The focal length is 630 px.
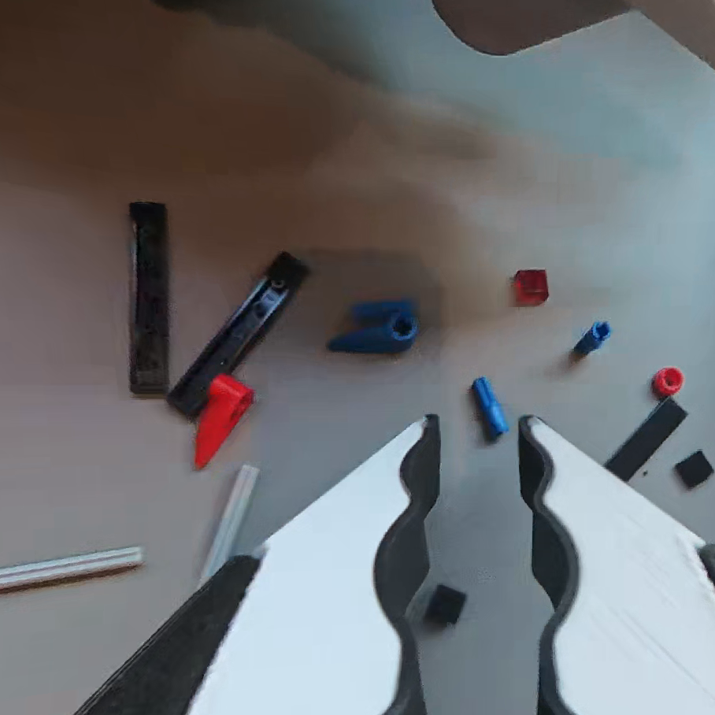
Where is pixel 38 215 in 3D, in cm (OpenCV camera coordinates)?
(-7.5, -3.1, 18.6)

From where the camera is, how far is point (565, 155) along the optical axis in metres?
0.190

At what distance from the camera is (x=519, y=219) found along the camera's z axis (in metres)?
0.184

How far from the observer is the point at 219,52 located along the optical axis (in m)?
0.199

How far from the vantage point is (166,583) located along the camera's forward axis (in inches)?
6.21

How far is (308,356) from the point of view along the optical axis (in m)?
0.174

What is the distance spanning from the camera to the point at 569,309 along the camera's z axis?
0.176 metres

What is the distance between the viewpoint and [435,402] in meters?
0.169

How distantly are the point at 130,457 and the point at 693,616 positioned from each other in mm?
137

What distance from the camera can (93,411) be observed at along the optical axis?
0.561 ft

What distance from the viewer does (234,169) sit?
0.189 metres

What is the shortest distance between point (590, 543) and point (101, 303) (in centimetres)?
13.7

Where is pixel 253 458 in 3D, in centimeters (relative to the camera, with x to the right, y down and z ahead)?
(-2.5, 2.7, 16.6)

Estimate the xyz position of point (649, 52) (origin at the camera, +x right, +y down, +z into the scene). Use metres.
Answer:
(0.089, -0.089, 0.199)
